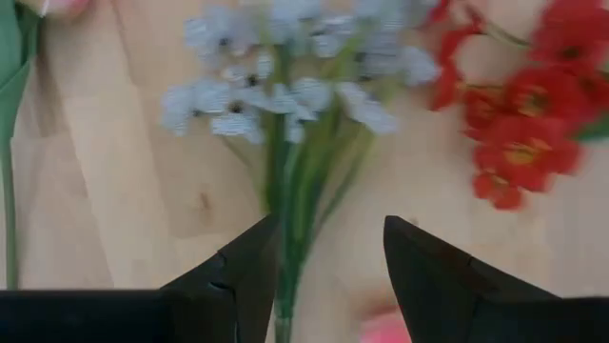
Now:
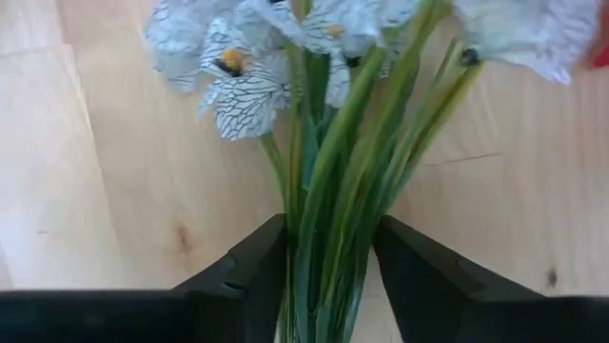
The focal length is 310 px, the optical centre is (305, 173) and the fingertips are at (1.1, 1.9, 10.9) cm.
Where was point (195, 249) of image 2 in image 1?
[213, 207]
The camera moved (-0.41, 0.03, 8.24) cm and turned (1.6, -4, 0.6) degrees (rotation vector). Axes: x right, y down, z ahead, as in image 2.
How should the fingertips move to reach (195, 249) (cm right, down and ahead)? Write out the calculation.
Match in image 1: (213, 207)
Lens distortion: small
Without the rotation = (213, 207) rotated by (-1.6, 4, -0.6) degrees = (236, 216)
Shift in x = 236 − 195 = 41 px
Pixels from centre = 236 − 305 = -69 px
Depth = (focal length × move right − pixels from centre × move ahead) / shift = (310 × (-0.41) − (-69) × 8.24) / 41 = (-127.1 − (-568.56)) / 41 = 441.46 / 41 = 10.8 cm
Right of the camera = (x − centre x) × depth / focal length = (195 − 305) × 10.8 / 310 = -3.8 cm
Down from the camera = (y − centre y) × depth / focal length = (249 − 173) × 10.8 / 310 = 2.6 cm
Offset = (right, down, depth) − fingertips = (-3.8, 2.6, 10.8) − (1.1, 1.9, 10.9) = (-4.9, 0.7, -0.1) cm
Would closing now pinch that exact spot? maybe
